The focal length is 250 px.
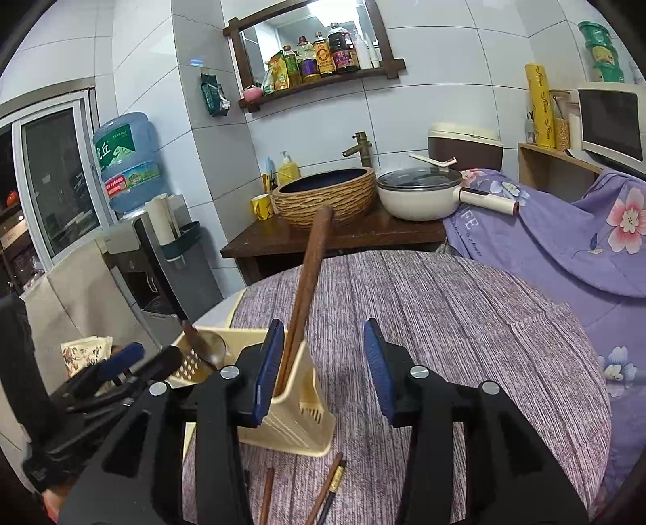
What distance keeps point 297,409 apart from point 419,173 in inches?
29.53

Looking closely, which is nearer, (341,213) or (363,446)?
(363,446)

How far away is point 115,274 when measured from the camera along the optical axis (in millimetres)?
834

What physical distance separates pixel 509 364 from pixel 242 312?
0.49 meters

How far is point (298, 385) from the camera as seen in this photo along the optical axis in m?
0.17

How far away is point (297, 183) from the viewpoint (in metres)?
1.00

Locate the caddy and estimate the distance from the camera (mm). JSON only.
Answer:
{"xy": [290, 408], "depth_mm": 157}

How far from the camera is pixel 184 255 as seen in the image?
0.91 meters

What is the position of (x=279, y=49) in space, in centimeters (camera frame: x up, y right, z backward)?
(101.4, -21.0, -85.9)

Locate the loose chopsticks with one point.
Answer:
[332, 488]

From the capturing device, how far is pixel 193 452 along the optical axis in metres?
0.23

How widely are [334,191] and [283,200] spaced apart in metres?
0.18

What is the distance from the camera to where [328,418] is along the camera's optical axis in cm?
23.9

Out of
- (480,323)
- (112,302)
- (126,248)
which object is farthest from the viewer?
(112,302)

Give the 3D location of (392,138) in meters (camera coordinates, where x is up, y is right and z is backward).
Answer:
(0.531, 0.304, -0.963)

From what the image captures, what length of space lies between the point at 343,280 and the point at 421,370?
452mm

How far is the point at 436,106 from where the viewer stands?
83.4cm

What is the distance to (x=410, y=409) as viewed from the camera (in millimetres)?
68

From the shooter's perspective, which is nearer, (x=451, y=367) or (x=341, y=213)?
(x=451, y=367)
